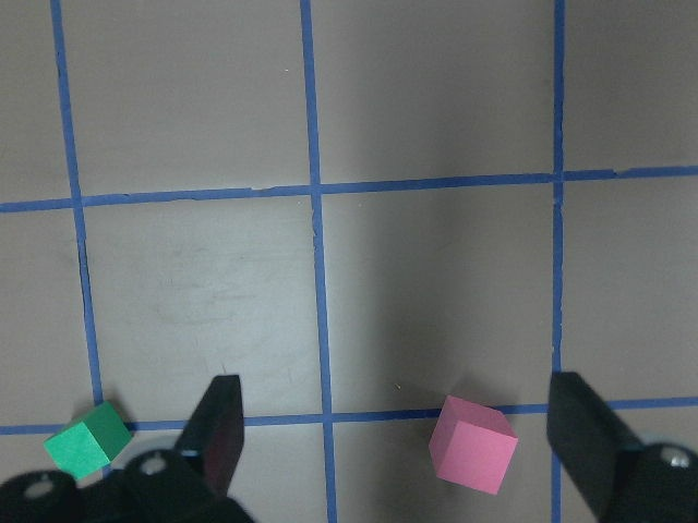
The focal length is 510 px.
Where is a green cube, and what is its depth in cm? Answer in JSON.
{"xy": [85, 446], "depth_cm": 49.2}
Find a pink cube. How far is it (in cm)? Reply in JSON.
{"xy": [473, 441], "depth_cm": 46.9}
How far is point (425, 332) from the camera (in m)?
0.519
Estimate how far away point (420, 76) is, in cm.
48.8
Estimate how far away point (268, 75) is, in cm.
48.8
